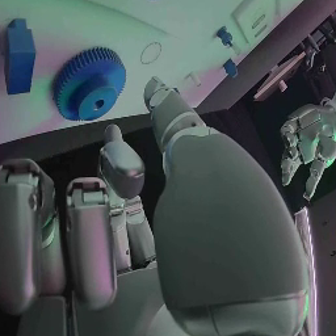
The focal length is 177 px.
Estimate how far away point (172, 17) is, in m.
0.121
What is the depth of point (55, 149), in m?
0.190
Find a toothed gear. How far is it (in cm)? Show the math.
Pixel: (88, 84)
Edge pixels: (89, 50), (89, 120)
Size in pixels = 120 - 50 = 70 px
True size: about 4.6 cm
Distance from the camera = focal length * true size / size in pixels = 177 * 4.6 / 70 = 11.6 cm
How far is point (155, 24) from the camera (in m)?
0.116
